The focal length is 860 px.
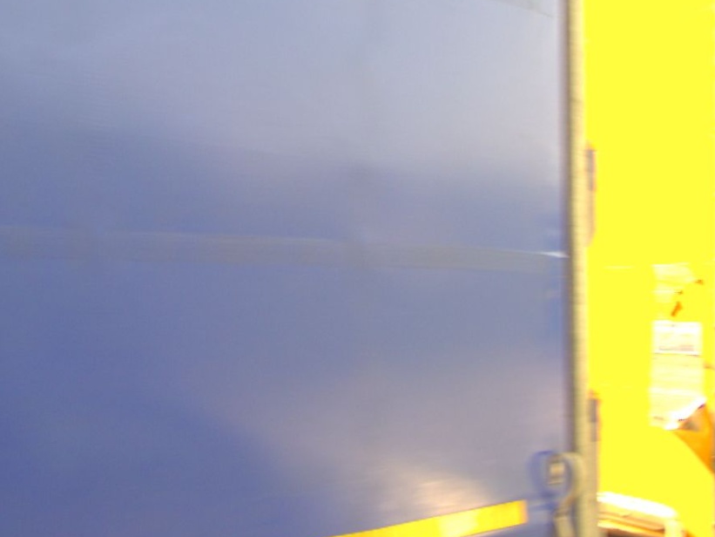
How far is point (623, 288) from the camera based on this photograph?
236cm

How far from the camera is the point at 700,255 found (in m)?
3.28

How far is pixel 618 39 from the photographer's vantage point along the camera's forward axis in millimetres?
2376

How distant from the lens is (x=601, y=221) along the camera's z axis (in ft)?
7.63

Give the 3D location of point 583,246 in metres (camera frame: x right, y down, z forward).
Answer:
(0.57, -0.05, 2.26)

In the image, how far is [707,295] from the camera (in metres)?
3.28

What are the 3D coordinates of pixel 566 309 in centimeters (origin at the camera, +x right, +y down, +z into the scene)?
(52, 10, 220)

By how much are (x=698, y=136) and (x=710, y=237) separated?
344mm

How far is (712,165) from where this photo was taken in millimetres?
3266

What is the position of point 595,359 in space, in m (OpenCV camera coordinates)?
(0.60, 0.22, 2.27)

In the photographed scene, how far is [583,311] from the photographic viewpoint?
2.28 meters

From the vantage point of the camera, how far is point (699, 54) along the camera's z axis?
11.0 feet

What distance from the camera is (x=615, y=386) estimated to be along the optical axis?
7.61 feet
